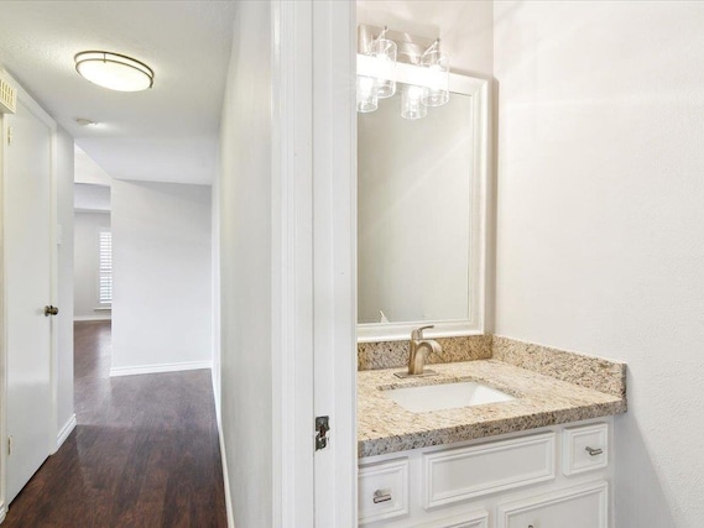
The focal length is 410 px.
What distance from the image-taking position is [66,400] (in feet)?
10.1

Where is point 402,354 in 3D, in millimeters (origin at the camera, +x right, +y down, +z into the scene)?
(200, 356, 1597)

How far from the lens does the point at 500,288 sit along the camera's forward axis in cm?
175

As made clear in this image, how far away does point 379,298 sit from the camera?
1.63 metres

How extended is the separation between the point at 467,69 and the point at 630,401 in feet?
4.56

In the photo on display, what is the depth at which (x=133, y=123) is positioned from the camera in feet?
9.66

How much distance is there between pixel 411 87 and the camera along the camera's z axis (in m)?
1.68

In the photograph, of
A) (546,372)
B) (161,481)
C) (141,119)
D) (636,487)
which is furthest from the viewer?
(141,119)

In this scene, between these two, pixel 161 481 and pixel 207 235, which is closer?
pixel 161 481

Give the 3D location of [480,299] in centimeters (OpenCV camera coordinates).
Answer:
(56, 16, 176)

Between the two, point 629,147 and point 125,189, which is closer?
point 629,147

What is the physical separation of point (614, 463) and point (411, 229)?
1.05 meters

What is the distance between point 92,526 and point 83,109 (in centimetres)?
244

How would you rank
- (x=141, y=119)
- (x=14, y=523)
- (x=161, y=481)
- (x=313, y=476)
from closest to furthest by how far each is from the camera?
(x=313, y=476)
(x=14, y=523)
(x=161, y=481)
(x=141, y=119)

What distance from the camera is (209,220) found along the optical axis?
513 cm

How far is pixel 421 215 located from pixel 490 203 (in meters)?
0.32

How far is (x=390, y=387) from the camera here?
1374mm

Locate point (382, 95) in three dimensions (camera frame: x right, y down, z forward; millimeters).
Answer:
(126, -681, 1640)

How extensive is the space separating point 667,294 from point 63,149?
363 centimetres

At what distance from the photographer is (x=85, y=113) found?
8.92 ft

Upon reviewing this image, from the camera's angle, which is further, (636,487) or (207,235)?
(207,235)

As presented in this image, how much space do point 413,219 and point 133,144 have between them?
2830mm

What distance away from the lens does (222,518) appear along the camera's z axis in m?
2.08
